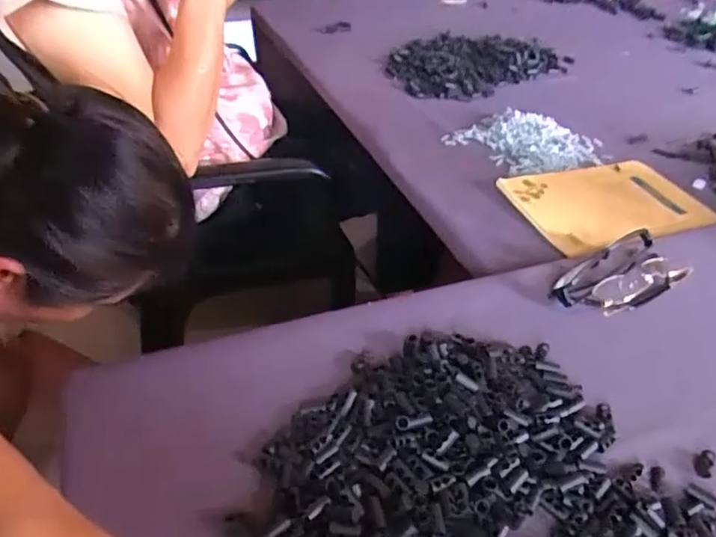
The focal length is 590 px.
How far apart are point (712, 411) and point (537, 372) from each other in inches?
5.02

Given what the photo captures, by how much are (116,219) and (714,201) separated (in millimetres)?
666

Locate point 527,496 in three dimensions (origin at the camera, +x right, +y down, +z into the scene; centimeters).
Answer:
(10.5, 14.1, 36.8)

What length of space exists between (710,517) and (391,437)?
20.2 centimetres

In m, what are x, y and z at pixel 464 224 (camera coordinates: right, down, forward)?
(0.120, -0.049, 0.665)

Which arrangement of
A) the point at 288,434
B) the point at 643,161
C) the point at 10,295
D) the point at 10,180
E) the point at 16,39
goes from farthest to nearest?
the point at 643,161, the point at 16,39, the point at 10,295, the point at 10,180, the point at 288,434

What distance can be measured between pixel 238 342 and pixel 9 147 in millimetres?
229

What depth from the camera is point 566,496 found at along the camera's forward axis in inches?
14.56

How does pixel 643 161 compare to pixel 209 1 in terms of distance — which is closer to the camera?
pixel 209 1

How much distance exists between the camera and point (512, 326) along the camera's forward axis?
49.6 centimetres

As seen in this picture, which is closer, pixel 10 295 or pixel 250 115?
pixel 10 295

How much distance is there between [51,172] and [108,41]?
0.200m

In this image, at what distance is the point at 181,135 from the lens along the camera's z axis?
67.5cm

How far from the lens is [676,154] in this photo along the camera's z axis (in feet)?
2.599

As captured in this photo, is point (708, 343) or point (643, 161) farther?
point (643, 161)

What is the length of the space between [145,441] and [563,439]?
27.6 centimetres

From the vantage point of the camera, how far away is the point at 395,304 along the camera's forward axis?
1.617 feet

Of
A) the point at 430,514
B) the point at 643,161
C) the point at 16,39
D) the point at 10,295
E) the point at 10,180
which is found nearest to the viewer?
the point at 430,514

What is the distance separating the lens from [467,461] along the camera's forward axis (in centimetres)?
37.3

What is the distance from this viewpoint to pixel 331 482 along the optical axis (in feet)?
1.188

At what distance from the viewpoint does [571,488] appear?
372 mm

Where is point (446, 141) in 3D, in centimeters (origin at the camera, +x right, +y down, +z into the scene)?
(11.5, -16.5, 77.1)

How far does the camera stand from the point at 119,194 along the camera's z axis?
1.552 ft
